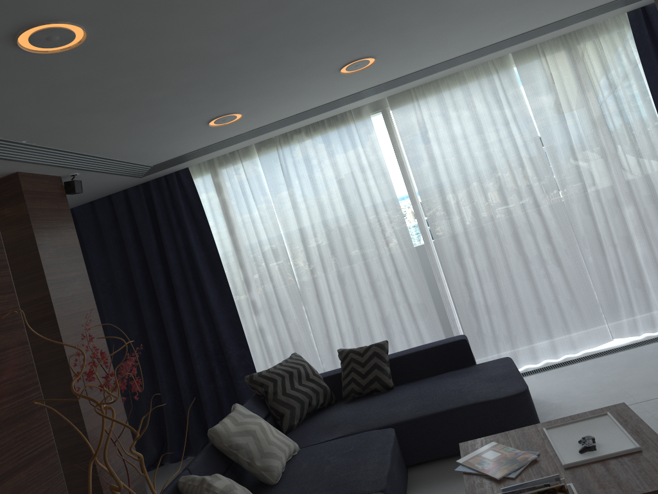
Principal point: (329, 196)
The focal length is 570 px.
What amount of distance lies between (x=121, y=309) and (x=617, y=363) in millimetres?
4278

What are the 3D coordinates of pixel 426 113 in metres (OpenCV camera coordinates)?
(0.85, -0.73, 4.98)

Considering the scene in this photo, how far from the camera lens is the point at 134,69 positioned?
9.04 feet

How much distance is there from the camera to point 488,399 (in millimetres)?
3428

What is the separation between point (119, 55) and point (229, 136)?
209cm

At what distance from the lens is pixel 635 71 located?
4.66 m

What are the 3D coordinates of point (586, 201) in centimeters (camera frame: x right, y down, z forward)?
(211, 4, 466)

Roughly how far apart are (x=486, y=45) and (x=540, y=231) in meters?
1.63

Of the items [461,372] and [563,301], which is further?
[563,301]

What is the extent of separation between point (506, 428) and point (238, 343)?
2603mm

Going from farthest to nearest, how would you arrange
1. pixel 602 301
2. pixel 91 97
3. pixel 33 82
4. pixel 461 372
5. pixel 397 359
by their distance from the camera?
pixel 602 301 → pixel 397 359 → pixel 461 372 → pixel 91 97 → pixel 33 82

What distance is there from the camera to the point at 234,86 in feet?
11.3

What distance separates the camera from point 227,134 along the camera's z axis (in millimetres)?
4527

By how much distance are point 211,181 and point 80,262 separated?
5.12ft

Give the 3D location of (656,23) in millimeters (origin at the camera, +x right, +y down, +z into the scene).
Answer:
(2661, -1403, 4614)

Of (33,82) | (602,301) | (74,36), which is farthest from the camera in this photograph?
(602,301)

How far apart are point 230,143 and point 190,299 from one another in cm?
153

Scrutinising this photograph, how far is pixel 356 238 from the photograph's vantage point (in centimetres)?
504

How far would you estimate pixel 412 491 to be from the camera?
3208mm

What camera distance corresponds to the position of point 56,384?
3.67 meters

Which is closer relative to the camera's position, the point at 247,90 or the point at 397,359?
the point at 247,90

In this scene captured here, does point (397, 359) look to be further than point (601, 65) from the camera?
No

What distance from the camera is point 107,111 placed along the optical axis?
10.5 feet
